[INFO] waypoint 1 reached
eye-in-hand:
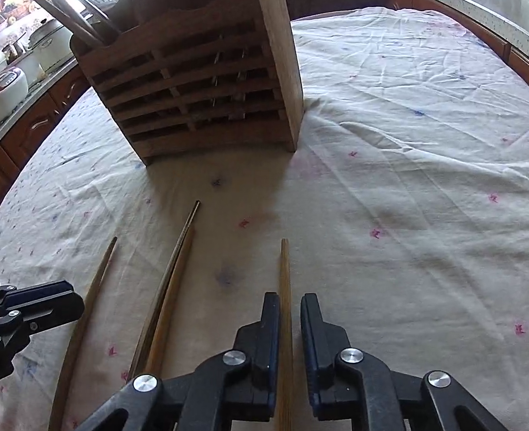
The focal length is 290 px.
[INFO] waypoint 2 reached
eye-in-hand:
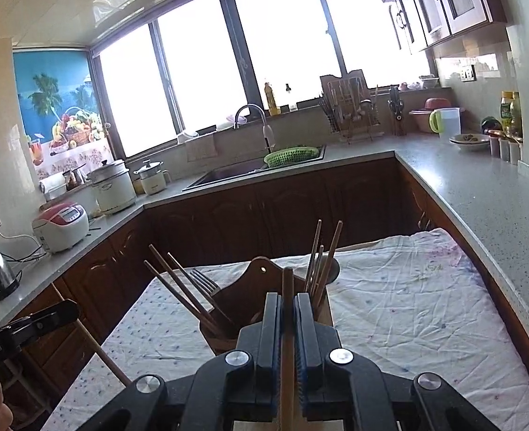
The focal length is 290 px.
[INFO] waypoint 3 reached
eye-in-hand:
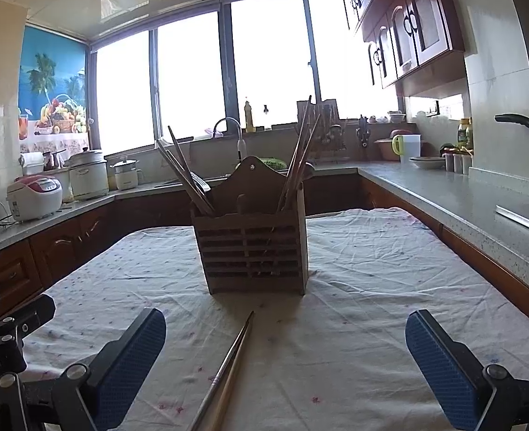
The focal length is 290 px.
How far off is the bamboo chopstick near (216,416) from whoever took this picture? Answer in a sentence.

Seen from the camera, the bamboo chopstick near (216,416) lies at a depth of 7.5 inches.

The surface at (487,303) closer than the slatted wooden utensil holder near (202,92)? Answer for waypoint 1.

yes

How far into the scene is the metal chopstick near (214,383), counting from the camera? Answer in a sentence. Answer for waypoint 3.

The photo places the metal chopstick near (214,383) at a depth of 9.0 inches.

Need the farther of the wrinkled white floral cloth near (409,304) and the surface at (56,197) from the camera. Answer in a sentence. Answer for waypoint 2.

Of the pair the wrinkled white floral cloth near (409,304) and the surface at (56,197), the one farther out is the surface at (56,197).

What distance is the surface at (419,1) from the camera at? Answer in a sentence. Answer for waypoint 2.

The z-distance from the camera to the surface at (419,1) is 34.8 inches.

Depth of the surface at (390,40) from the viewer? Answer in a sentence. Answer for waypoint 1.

The depth of the surface at (390,40) is 11.8 inches.

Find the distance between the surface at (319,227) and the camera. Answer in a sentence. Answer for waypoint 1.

The surface at (319,227) appears at a camera distance of 6.2 inches.

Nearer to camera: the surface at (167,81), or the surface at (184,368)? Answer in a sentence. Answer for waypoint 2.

Of the surface at (167,81) and the surface at (184,368), nearest the camera position is the surface at (184,368).

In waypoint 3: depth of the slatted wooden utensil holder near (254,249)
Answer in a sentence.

The camera sees the slatted wooden utensil holder near (254,249) at a depth of 15.0 inches.

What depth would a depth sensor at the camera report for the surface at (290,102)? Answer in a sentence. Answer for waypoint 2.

The camera sees the surface at (290,102) at a depth of 73.3 inches.

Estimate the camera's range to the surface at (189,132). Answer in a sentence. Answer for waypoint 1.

From the lens, the surface at (189,132) is about 8.3 inches away.

